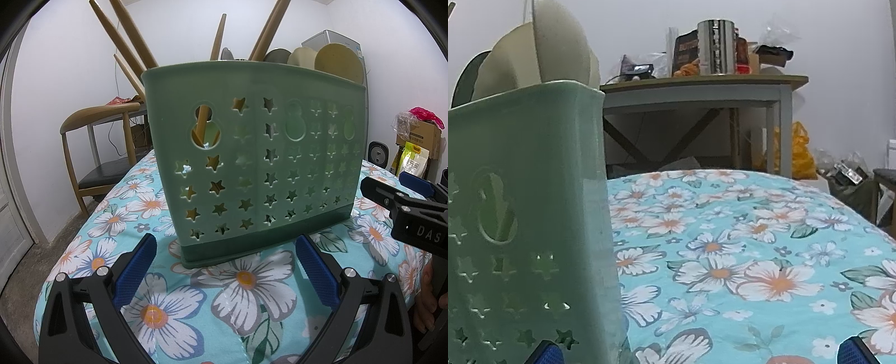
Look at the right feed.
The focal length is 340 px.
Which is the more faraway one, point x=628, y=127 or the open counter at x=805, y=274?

Point x=628, y=127 is the farther one.

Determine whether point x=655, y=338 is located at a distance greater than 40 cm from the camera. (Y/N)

N

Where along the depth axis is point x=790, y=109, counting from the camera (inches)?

30.8 in or so.

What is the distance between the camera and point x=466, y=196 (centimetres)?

It's roughly 10.8 cm from the lens.

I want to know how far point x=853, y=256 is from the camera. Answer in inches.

Depth: 10.2 in.

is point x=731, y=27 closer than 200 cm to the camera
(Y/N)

Y

